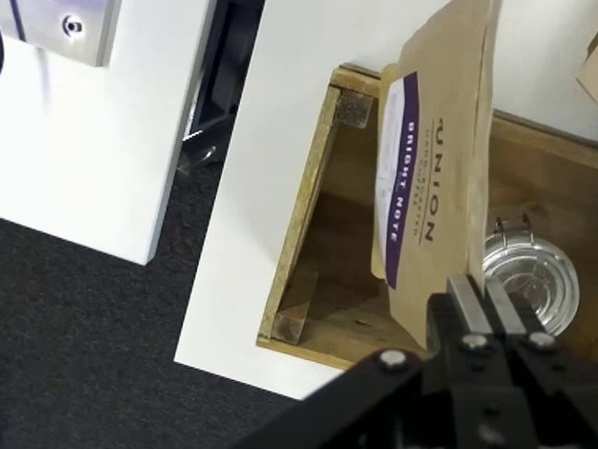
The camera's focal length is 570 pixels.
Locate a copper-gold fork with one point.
I don't see a copper-gold fork.
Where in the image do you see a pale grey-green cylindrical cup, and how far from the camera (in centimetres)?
There isn't a pale grey-green cylindrical cup in this view.
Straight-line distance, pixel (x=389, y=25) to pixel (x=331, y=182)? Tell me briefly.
distance from pixel (x=389, y=25) to pixel (x=331, y=182) is roughly 15.1 cm
